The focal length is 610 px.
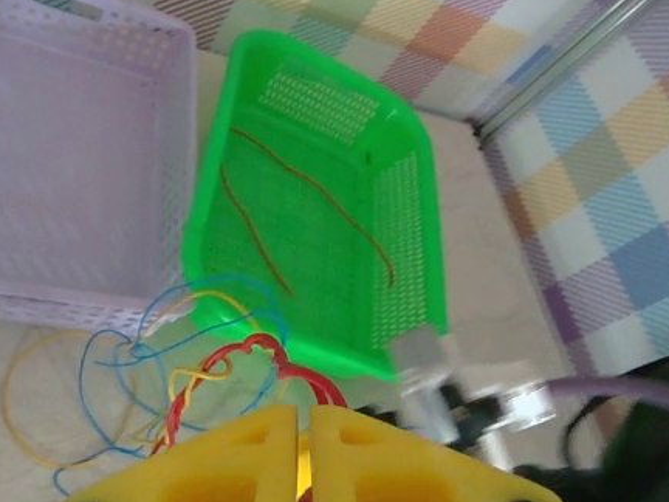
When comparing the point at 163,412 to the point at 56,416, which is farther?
the point at 163,412

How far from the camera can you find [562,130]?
0.952 meters

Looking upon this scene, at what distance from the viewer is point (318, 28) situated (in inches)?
30.77

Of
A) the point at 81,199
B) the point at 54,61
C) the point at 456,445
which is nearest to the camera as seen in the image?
the point at 456,445

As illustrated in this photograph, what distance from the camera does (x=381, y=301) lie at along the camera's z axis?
25.78 inches

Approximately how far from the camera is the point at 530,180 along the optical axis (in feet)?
3.268

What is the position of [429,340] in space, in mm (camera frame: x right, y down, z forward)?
(43, 40, 280)

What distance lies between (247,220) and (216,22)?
0.276 metres

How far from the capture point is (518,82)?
0.981 meters

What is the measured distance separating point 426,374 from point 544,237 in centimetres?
76.9

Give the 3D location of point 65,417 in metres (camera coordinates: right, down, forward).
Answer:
(-0.202, 0.125, 0.454)

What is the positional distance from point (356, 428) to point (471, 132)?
0.968 metres

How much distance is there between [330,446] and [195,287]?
1.316 feet

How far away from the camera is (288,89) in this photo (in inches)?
28.01

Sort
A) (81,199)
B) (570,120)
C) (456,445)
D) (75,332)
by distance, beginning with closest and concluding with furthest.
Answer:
1. (456,445)
2. (75,332)
3. (81,199)
4. (570,120)

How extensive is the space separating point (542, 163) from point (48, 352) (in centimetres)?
78.5

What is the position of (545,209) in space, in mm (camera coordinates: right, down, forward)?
(331, -66, 971)

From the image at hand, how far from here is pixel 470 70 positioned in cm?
93.1

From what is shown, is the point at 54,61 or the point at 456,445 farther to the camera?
the point at 54,61

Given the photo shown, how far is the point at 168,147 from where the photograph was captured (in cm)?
59.6

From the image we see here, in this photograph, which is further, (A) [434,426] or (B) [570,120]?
(B) [570,120]

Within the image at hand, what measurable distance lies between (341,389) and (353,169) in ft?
0.961

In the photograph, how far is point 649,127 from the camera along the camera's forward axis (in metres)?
0.844
